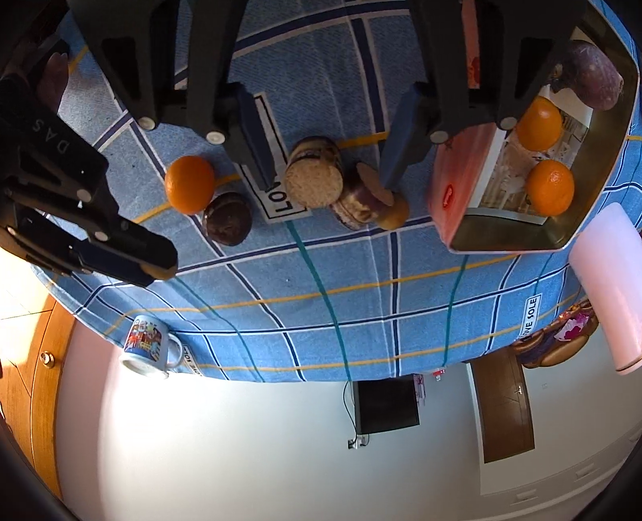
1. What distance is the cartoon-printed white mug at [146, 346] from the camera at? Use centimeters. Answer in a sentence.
The cartoon-printed white mug at [146, 346] has a depth from the camera of 29.9cm.
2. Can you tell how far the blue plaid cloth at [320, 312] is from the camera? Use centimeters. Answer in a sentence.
The blue plaid cloth at [320, 312] has a depth from the camera of 29.7cm.
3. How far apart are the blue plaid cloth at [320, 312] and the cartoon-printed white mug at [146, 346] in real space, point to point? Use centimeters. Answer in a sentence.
A straight line from the blue plaid cloth at [320, 312] to the cartoon-printed white mug at [146, 346] would be 30.4cm long.
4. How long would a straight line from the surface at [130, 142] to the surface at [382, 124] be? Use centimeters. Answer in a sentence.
A string stretched from the surface at [130, 142] to the surface at [382, 124] would measure 17.5cm.
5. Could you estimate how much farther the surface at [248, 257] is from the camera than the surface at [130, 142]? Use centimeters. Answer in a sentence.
From the viewpoint, the surface at [248, 257] is farther than the surface at [130, 142] by approximately 9.6cm.
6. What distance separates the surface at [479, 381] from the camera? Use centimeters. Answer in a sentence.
The z-distance from the camera to the surface at [479, 381] is 310.1cm.
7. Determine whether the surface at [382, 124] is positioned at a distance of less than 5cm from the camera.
no
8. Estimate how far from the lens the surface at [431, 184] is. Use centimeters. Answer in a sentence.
Looking through the camera, the surface at [431, 184] is about 15.5cm away.
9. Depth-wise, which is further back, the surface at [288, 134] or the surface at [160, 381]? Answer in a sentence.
Between the surface at [288, 134] and the surface at [160, 381], the more distant from the lens is the surface at [160, 381].
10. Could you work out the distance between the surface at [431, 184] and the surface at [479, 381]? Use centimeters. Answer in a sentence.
The straight-line distance between the surface at [431, 184] and the surface at [479, 381] is 449.8cm.
